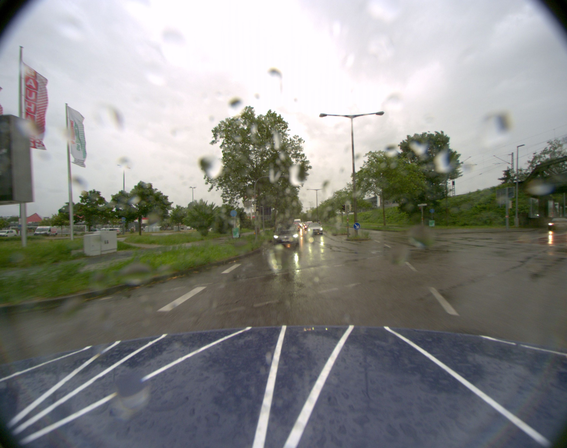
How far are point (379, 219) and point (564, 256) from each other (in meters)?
58.6

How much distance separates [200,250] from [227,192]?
10886 millimetres

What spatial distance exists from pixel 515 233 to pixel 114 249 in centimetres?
3477

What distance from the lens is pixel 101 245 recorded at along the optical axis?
10943 mm

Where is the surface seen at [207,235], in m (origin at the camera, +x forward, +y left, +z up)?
(26.32, 10.26, -1.21)

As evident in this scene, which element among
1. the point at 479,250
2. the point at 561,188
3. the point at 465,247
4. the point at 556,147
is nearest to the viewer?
the point at 479,250

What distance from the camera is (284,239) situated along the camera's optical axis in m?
13.5

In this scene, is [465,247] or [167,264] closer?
[167,264]

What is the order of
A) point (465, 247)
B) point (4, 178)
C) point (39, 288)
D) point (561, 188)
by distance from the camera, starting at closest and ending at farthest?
point (39, 288) < point (4, 178) < point (465, 247) < point (561, 188)

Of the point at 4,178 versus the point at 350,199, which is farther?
the point at 350,199

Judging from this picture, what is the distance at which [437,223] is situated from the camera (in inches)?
1395

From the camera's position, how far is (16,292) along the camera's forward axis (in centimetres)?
453

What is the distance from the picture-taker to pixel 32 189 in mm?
6950

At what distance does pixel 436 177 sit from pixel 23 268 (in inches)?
1911

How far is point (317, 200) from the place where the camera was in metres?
53.2

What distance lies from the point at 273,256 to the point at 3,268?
11225 mm

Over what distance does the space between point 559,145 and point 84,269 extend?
85273 mm

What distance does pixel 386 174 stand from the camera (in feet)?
112

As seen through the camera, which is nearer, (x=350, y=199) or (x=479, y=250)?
(x=479, y=250)

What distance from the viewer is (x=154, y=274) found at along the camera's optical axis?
21.3 ft

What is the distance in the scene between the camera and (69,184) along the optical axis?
54.9 ft

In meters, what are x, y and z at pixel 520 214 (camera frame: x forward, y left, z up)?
(26.42, -31.24, 1.55)

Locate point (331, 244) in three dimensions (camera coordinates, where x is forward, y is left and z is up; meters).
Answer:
(14.49, -3.45, -1.35)
